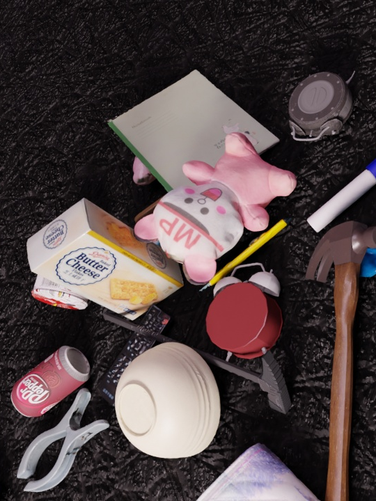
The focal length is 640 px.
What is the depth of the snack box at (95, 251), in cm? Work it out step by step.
Edges: (44, 226), (161, 300)
Physical size across the view ≈ 19.2 cm
Size in pixels = √((161 - 44)² + (300 - 226)²) = 138 px
Depth = focal length × physical size / size in pixels = 640 × 19.2 / 138 = 89.0 cm
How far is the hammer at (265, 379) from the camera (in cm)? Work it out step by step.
Edges: (102, 311), (289, 410)
Physical size across the view ≈ 28.1 cm
Size in pixels = √((289 - 102)² + (410 - 311)²) = 212 px
Depth = focal length × physical size / size in pixels = 640 × 28.1 / 212 = 84.8 cm
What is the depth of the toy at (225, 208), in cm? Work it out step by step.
Edges: (282, 169), (190, 282)
Physical size across the view ≈ 20.2 cm
Size in pixels = √((282 - 190)² + (282 - 169)²) = 146 px
Depth = focal length × physical size / size in pixels = 640 × 20.2 / 146 = 88.5 cm
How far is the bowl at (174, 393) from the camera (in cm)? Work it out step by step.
Edges: (167, 342), (167, 459)
Physical size across the view ≈ 14.9 cm
Size in pixels = 459 - 342 = 117 px
Depth = focal length × physical size / size in pixels = 640 × 14.9 / 117 = 81.5 cm
